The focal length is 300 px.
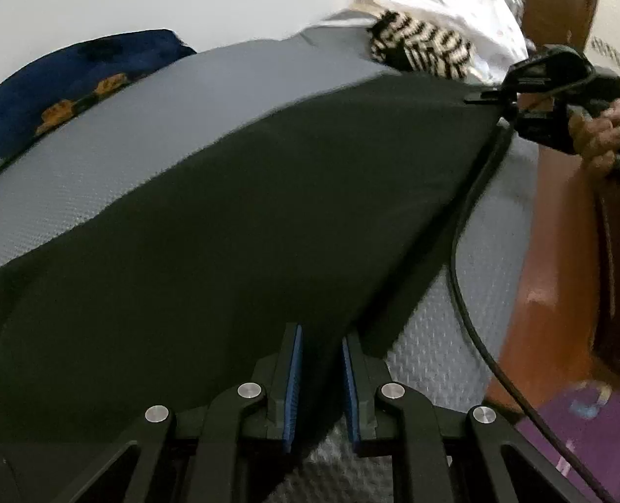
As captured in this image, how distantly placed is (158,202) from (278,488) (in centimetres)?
18.5

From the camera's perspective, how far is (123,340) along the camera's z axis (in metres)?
0.128

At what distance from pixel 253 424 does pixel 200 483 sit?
2.5 centimetres

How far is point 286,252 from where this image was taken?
16.4cm

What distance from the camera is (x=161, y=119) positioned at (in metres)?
0.290

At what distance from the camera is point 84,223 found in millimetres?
177

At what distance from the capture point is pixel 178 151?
0.249 meters

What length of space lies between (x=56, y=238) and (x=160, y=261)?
0.103 metres

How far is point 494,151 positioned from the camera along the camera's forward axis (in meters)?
0.252

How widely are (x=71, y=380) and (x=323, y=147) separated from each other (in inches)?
9.17

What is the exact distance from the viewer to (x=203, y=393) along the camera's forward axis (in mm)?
118

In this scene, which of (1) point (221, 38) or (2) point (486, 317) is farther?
(1) point (221, 38)

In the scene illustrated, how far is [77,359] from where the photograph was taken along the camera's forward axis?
0.385 ft

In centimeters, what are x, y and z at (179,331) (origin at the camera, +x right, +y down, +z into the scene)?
(-6.3, 3.9, 13.4)

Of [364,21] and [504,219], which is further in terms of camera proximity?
[364,21]

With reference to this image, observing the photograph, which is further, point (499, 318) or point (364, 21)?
point (364, 21)

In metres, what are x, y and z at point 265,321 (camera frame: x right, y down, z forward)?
(-0.021, 0.033, 0.140)
